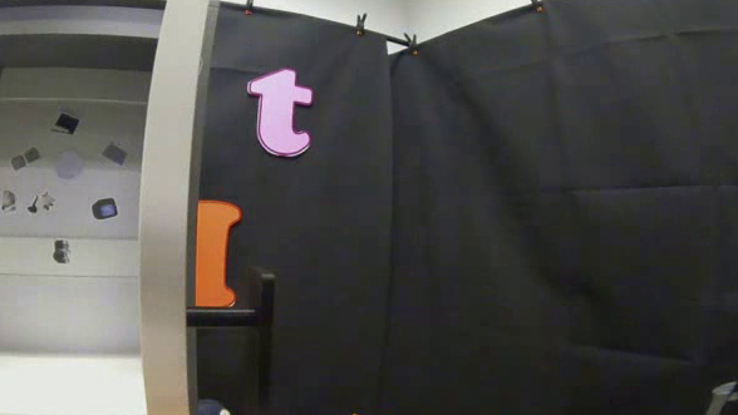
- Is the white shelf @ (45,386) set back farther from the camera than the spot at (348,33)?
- no
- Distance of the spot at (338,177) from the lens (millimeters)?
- Depth: 1039 mm.
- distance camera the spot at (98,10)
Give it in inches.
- Approximately 15.2 in.
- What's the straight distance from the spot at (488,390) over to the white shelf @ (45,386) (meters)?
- Around 0.851 m, point to point.
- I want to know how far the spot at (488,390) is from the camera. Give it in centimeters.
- About 80.4 cm.
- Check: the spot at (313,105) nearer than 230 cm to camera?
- yes
